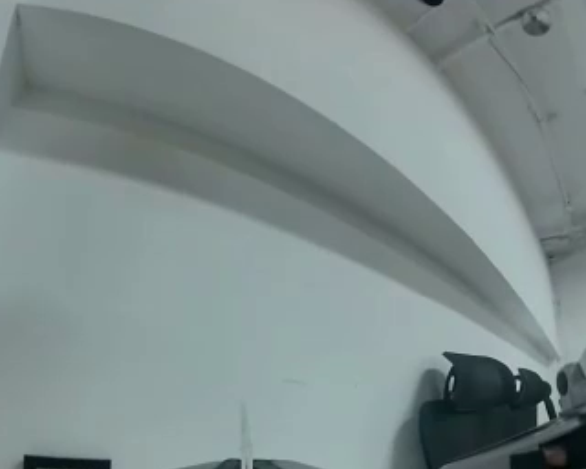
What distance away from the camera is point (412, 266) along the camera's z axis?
0.843 m

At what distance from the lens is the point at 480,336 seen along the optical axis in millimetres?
1098

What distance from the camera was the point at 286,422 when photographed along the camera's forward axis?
0.395 meters

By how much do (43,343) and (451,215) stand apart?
90.5 cm

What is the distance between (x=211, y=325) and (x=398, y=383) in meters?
0.512

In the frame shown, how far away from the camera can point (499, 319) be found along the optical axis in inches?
53.94

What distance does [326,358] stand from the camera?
0.503 metres

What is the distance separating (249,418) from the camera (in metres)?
0.360

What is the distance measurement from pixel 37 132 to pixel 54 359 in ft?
1.164

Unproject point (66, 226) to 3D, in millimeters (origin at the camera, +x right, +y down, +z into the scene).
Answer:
(-306, -32, 316)

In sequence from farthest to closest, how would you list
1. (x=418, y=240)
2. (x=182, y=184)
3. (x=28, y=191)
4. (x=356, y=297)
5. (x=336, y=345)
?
1. (x=418, y=240)
2. (x=356, y=297)
3. (x=336, y=345)
4. (x=182, y=184)
5. (x=28, y=191)

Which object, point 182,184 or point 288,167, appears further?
point 288,167

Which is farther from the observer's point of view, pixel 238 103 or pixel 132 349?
pixel 238 103

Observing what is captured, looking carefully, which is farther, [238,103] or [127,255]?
[238,103]

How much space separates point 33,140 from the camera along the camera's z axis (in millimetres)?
331

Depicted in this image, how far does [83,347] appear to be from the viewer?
265 millimetres

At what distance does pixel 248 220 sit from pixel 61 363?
1.242 ft

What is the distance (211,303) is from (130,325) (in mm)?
128

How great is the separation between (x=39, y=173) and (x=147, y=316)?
273mm

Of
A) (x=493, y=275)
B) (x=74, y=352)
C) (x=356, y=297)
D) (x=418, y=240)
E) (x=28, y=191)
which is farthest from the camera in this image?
(x=493, y=275)

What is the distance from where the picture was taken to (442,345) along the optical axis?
825 mm

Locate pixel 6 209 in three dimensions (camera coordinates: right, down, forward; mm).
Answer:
(-377, -66, 271)

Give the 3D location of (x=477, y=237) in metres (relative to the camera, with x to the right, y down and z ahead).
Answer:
(0.591, -0.021, 0.860)
